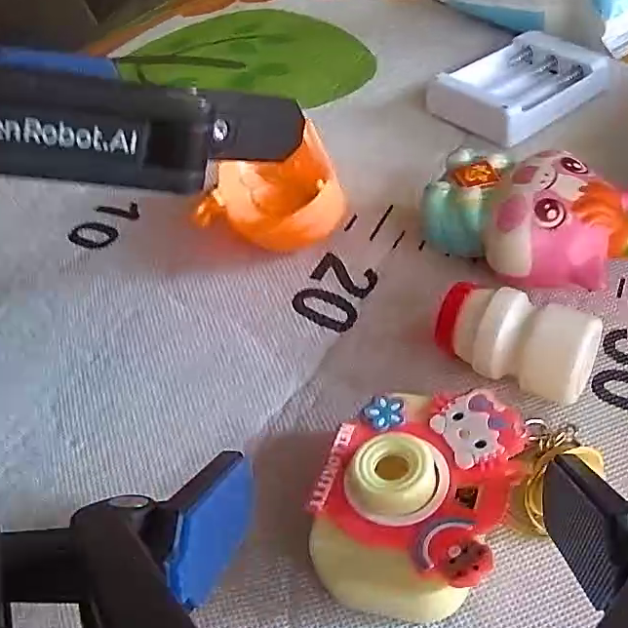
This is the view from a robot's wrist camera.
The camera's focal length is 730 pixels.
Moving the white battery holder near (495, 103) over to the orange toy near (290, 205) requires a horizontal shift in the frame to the left.
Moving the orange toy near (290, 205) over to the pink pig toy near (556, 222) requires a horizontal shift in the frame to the right.
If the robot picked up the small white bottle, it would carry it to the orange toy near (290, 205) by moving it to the left in the frame.
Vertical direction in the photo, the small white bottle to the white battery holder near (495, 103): up.
